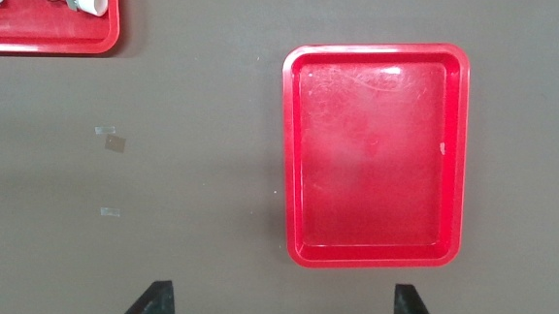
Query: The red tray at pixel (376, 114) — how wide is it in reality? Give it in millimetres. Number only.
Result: 263
